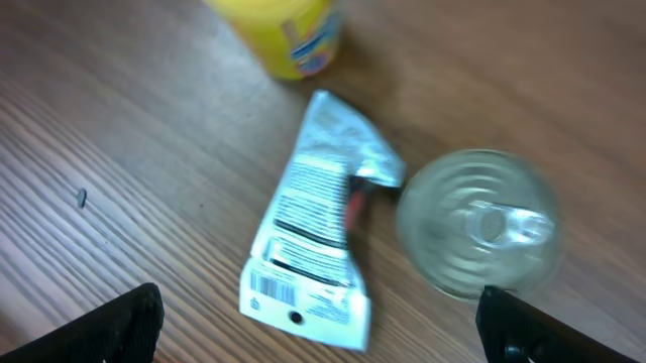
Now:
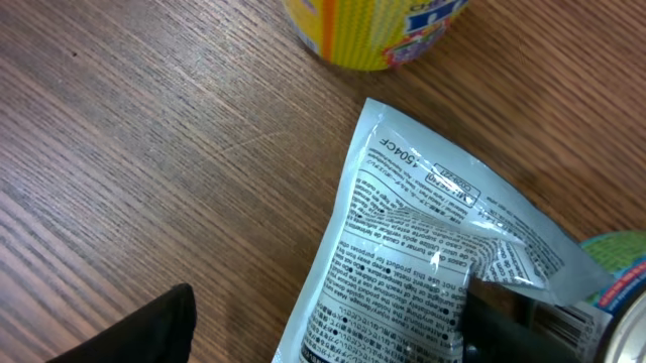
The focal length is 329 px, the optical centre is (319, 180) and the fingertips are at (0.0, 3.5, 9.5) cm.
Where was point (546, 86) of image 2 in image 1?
[401, 81]
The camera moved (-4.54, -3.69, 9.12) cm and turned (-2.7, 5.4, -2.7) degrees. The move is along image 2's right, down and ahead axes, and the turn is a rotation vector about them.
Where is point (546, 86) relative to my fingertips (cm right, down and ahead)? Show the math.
Same point in image 1: (401, 81)
Lens distortion: small
Without the rotation = (401, 81) rotated by (2.7, -5.4, 2.7) degrees = (375, 69)
Disparity in x = 375 - 546 = -171 px
Pixels from centre = 375 - 319 = 56 px
Depth = (focal length * move right - pixels from centre * move ahead) / disparity = (329 * (-4.54) - 56 * 9.12) / (-171) = (-1493.66 - 510.72) / (-171) = -2004.38 / (-171) = 11.7 cm
Right of the camera = (x - centre x) * depth / focal length = (546 - 319) * 11.7 / 329 = 8.1 cm
Down from the camera = (y - centre y) * depth / focal length = (86 - 180) * 11.7 / 329 = -3.3 cm
From the fingertips = (right, down, depth) - fingertips = (8.1, -3.3, 11.7) - (0.0, 3.5, 9.5) = (8.1, -6.8, 2.2) cm
Would closing now pinch that exact spot? no
